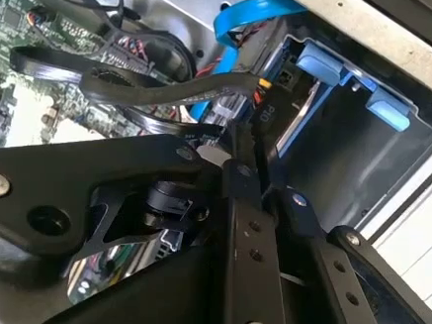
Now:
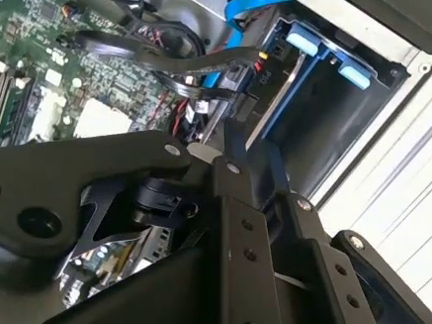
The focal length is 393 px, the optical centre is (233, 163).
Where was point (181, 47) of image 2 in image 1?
[169, 59]
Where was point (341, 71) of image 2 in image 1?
[371, 108]
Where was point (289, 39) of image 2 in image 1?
[300, 63]
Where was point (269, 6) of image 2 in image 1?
[273, 17]
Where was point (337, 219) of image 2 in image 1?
hidden
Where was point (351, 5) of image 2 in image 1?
[390, 20]
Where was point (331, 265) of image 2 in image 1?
on the gripper
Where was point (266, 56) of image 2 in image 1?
[269, 85]
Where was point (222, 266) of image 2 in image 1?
on the gripper
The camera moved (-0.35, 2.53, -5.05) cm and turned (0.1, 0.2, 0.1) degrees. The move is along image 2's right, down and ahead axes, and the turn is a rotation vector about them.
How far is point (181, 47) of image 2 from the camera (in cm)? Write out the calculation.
Match in image 1: (169, 59)
Lens distortion: small
Corrected for the turn = (169, 59) rotated by (-0.1, -0.2, -0.1) degrees = (167, 60)
Disparity in x = 167 − 181 = -14 px
Pixels from centre = 167 − 233 = -66 px
Depth = (focal length × move right − pixels from centre × move ahead) / disparity = (393 × (-0.35) − (-66) × (-5.05)) / (-14) = (-137.55 − 333.3) / (-14) = -470.85 / (-14) = 33.6 cm
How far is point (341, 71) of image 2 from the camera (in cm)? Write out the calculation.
Match in image 1: (371, 108)
Lens distortion: small
Corrected for the turn = (371, 108) rotated by (-0.1, -0.2, -0.1) degrees = (369, 109)
Disparity in y = 109 − 71 = 38 px
Pixels from centre = 109 − 163 = -54 px
Depth = (focal length × move down − pixels from centre × move ahead) / disparity = (393 × 2.53 − (-54) × (-5.05)) / 38 = (994.29 − 272.7) / 38 = 721.59 / 38 = 19.0 cm
